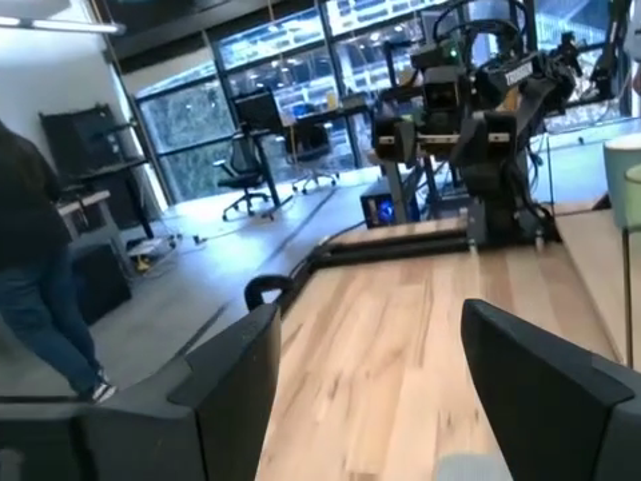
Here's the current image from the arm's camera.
- Guess how far the spot at (534, 99) is from the lens. Tell me briefly.
- Looks like 0.73 meters.
- How far does the camera sit from the spot at (233, 167)? Answer in a sentence.
- That's 4.94 meters.
- Distance of the spot at (223, 203) relative to the spot at (16, 80)? Tell me briefly.
- approx 2.33 meters
- Tell me the distance between the camera and the spot at (38, 112). Answer in a sentence.
- The spot at (38, 112) sits about 4.28 meters away.
- Find the distance between the spot at (399, 376) and the spot at (38, 112). Tell me briefly.
- Close to 4.96 meters.
